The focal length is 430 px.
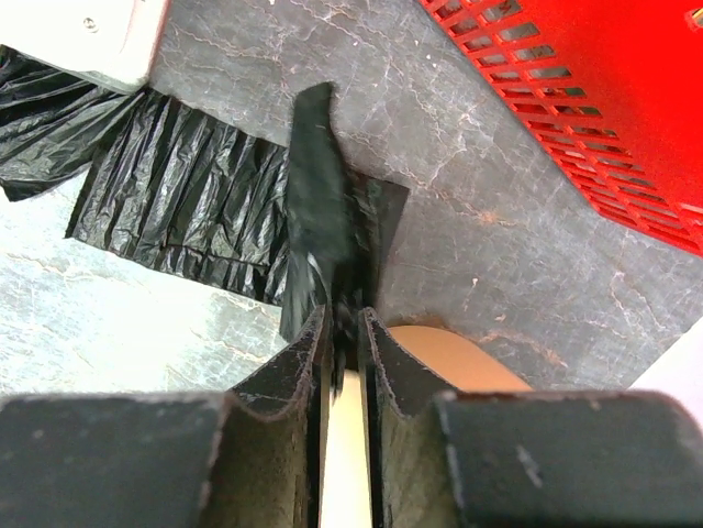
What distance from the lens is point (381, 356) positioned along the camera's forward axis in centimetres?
9.9

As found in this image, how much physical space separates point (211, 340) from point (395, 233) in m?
0.169

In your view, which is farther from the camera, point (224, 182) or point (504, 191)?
point (504, 191)

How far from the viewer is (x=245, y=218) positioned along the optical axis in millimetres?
318

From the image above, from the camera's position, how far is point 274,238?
32.7 cm

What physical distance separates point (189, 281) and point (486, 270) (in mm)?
245

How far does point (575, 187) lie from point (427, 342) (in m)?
0.186

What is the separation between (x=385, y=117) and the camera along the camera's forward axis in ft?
1.049

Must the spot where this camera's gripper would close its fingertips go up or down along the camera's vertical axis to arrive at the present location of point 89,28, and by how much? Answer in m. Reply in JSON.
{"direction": "up", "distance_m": 0.091}

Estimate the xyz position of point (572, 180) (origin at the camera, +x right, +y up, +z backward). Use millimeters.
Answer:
(184, 70, -353)

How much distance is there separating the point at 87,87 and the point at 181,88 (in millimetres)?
57

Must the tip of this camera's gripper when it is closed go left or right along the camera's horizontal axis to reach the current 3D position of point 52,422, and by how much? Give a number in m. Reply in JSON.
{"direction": "left", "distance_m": 0.021}

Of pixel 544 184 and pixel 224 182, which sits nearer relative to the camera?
pixel 224 182

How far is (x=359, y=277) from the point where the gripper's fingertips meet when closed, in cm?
1.5

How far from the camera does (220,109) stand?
29.4 cm

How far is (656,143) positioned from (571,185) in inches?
6.17

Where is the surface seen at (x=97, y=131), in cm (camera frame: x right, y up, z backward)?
(-16.6, 8.8, -28.1)

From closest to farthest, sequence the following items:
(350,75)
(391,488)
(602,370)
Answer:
(391,488), (350,75), (602,370)

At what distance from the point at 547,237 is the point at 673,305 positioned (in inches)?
7.07

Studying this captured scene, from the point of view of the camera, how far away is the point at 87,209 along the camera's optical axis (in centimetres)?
29.3

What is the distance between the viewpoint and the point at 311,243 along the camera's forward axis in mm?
158

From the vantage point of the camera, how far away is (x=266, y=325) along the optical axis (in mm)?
345

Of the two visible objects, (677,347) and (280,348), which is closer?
(280,348)

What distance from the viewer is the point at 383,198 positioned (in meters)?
0.334

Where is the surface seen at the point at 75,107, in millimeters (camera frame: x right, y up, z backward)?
(-177, 102, -274)

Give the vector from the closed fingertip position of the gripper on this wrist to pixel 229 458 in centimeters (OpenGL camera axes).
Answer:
(-0.9, 0.1, 11.1)

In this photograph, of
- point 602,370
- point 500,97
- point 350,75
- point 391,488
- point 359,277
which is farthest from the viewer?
point 602,370
